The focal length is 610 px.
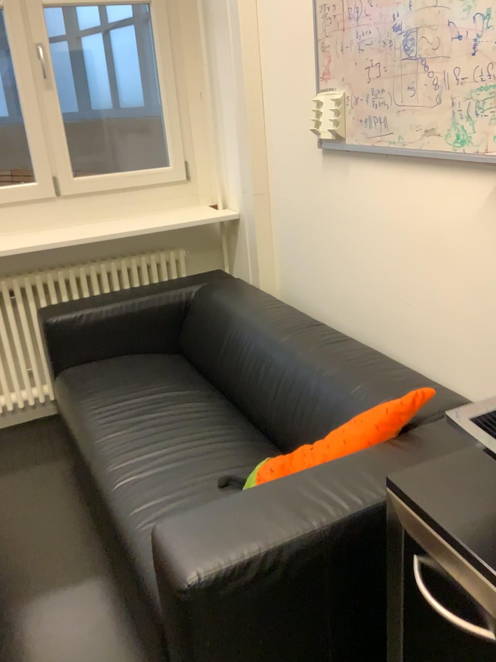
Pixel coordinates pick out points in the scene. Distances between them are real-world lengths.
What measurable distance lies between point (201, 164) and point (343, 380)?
5.12 ft

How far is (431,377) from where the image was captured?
167 cm

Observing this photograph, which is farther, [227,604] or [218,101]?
[218,101]

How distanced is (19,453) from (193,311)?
997 millimetres

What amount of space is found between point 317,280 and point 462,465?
1378 mm

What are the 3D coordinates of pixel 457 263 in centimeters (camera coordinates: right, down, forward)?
(51, -16, 147)

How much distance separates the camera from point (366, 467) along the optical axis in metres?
1.33

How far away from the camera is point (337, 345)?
1.91 m

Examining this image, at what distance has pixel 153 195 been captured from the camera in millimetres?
2914

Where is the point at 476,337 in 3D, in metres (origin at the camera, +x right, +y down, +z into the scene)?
(0.56, 0.02, 1.47)

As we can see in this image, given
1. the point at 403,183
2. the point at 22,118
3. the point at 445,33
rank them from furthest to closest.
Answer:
the point at 22,118 > the point at 403,183 > the point at 445,33

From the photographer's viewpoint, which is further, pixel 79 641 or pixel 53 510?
pixel 53 510

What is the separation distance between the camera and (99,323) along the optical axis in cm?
245

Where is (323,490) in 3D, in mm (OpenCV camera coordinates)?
(154, 324, 1237)

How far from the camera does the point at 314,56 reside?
72.5 inches

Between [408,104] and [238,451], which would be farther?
[238,451]

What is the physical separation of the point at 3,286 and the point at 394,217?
173 centimetres

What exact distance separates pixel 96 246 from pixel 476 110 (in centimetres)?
184

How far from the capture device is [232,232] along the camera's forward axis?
3.04 meters

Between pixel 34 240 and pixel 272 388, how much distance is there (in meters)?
1.32

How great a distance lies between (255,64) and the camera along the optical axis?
88.1 inches

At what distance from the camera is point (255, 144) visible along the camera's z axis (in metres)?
2.33

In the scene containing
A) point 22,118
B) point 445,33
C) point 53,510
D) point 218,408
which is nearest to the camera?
point 445,33
